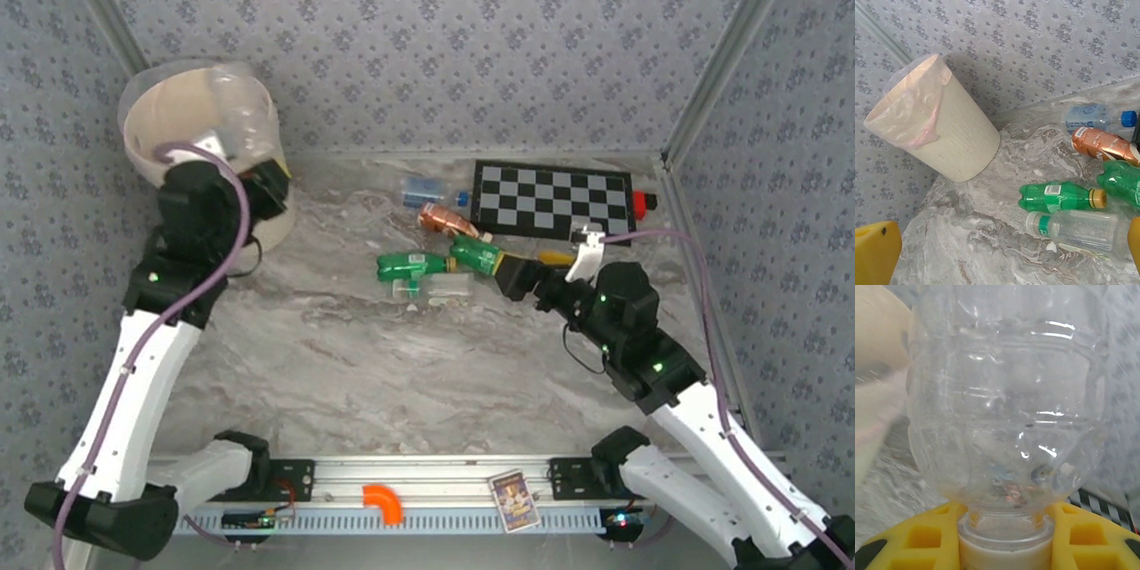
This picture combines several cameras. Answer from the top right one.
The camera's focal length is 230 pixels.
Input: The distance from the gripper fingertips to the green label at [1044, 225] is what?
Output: 31.5 cm.
